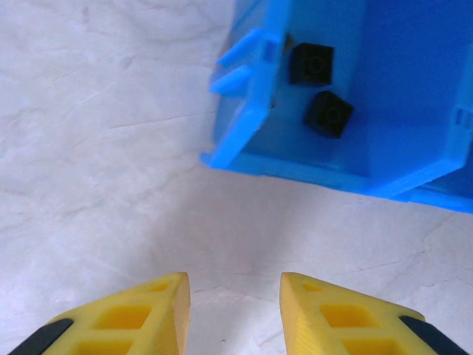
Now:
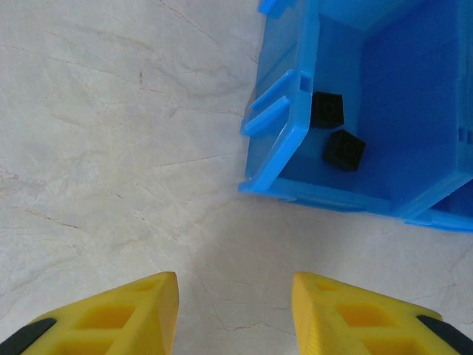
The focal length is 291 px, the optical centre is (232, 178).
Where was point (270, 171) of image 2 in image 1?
[228, 151]
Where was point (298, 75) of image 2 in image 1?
[262, 39]
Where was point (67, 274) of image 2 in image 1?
[16, 241]
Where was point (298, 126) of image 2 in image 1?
[255, 108]
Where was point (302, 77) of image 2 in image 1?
[267, 42]
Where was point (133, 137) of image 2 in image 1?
[80, 93]
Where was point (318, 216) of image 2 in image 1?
[292, 184]
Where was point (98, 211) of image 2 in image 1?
[45, 176]
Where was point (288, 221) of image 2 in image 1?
[258, 189]
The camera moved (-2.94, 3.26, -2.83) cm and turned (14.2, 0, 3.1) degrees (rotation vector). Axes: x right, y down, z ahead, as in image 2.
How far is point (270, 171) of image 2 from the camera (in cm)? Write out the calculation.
Match in image 1: (228, 151)
Lens distortion: small
Without the rotation = (228, 151) rotated by (-14.2, 0, -3.1) degrees = (228, 224)
Disparity in y = 224 - 171 = 53 px
Pixels from centre = 224 - 178 = 46 px
Depth = (focal length · move down - pixels from centre · move ahead) / disparity = (291 · 3.26 - 46 · (-2.83)) / 53 = (948.66 - (-130.18)) / 53 = 1078.84 / 53 = 20.4 cm
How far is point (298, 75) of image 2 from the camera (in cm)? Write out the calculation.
Match in image 1: (262, 39)
Lens distortion: small
Without the rotation = (262, 39) rotated by (-14.2, 0, -3.1) degrees = (254, 118)
Disparity in x = 254 - 298 = -44 px
Pixels from centre = 254 - 232 = 22 px
Depth = (focal length · move right - pixels from centre · move ahead) / disparity = (291 · (-2.94) - 22 · (-2.83)) / (-44) = (-855.54 - (-62.26)) / (-44) = -793.28 / (-44) = 18.0 cm
